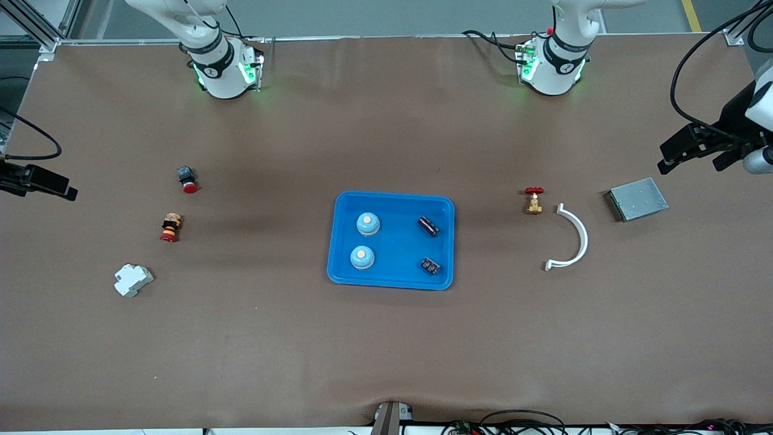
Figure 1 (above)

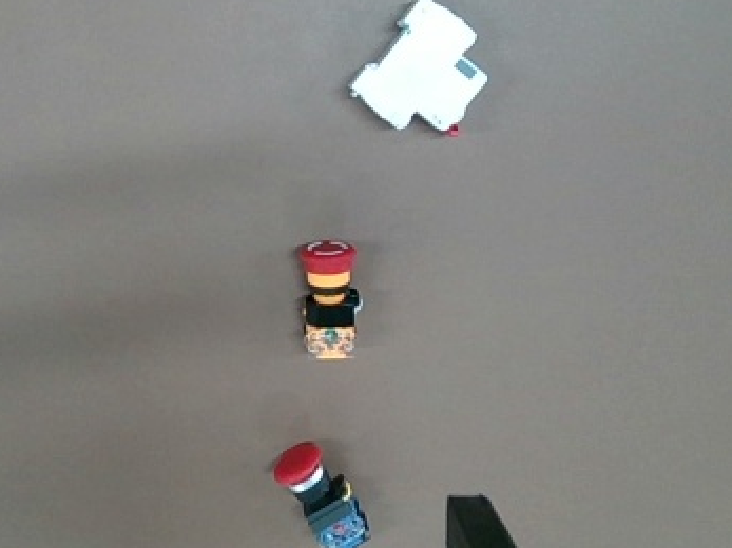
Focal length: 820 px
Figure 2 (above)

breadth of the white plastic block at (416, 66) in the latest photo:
8 cm
